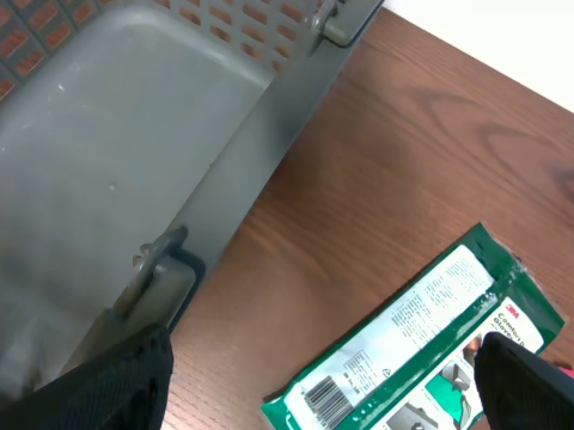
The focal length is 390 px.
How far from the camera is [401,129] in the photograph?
0.45 metres

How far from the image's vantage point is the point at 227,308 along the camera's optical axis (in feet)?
1.21

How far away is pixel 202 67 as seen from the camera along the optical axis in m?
0.42

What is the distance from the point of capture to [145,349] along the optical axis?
0.09 meters

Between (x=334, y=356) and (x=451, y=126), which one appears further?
(x=451, y=126)

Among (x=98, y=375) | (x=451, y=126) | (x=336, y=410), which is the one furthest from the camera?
(x=451, y=126)

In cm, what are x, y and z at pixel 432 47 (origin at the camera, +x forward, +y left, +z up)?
(48.7, -18.9, 21.8)

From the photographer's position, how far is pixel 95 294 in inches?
13.78

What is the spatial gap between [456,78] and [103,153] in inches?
16.43

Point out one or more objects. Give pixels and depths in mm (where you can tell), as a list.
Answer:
- grey mesh basket (114,143)
- green packet (423,335): 366 mm

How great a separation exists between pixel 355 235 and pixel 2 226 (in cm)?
32.2

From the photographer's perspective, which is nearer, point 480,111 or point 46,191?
point 46,191

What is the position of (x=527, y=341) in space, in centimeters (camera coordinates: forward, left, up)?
(37.1, -24.3, -12.8)

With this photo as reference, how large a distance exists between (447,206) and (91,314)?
1.212 feet

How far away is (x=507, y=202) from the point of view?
434mm

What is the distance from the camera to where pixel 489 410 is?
3.30 inches

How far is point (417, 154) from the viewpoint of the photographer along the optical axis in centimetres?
43.9

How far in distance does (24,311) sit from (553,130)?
0.61 meters
